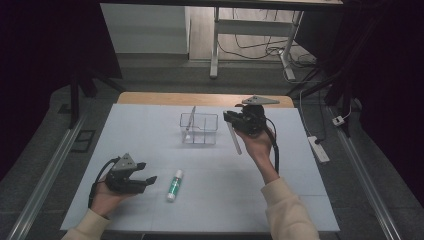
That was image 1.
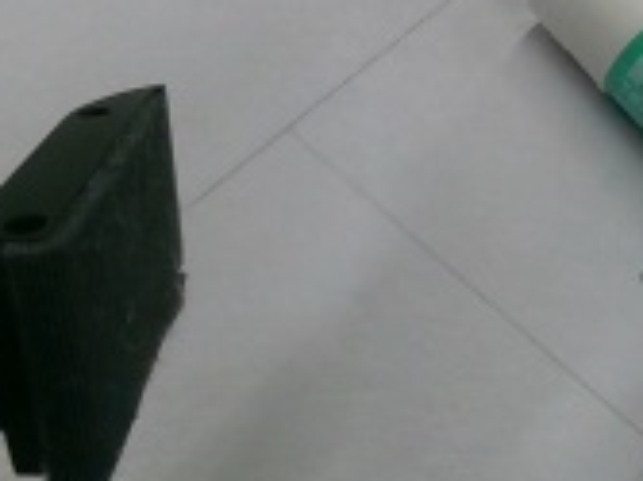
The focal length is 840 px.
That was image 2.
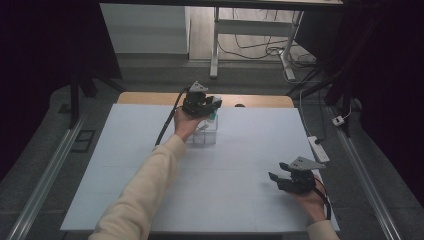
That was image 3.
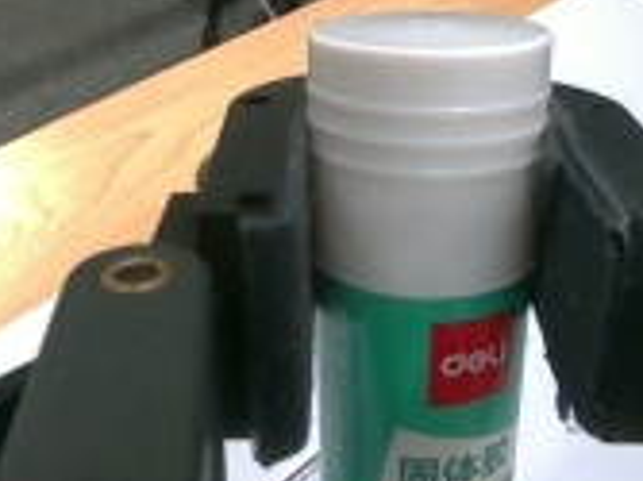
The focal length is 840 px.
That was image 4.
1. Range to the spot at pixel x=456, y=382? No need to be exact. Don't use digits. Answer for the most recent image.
ten centimetres
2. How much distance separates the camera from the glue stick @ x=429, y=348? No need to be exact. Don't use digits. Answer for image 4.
ten centimetres
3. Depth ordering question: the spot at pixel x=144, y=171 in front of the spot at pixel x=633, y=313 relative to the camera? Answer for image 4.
no
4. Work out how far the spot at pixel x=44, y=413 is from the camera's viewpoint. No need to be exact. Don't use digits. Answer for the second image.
eight centimetres
